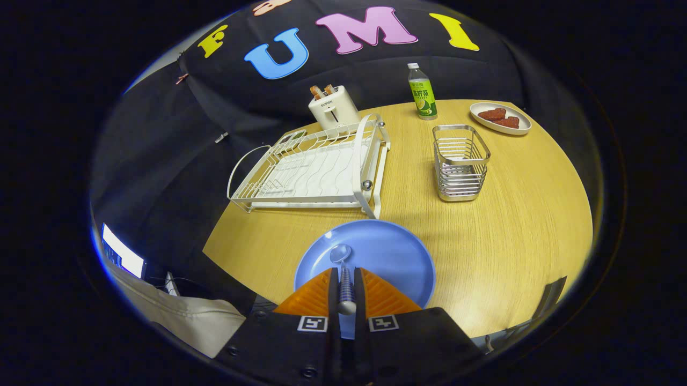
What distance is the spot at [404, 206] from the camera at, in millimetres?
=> 297
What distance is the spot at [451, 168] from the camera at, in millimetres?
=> 285
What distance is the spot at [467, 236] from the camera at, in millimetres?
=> 210
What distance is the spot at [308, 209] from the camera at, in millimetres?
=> 387
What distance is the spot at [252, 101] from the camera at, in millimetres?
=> 714
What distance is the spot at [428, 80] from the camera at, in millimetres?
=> 335
